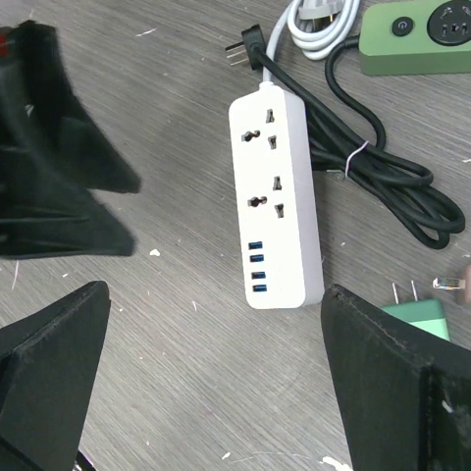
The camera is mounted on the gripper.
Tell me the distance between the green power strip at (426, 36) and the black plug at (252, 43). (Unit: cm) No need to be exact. 13 cm
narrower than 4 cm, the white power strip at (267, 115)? nope
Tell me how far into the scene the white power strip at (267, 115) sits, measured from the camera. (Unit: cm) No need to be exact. 30 cm
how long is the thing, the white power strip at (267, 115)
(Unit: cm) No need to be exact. 16 cm
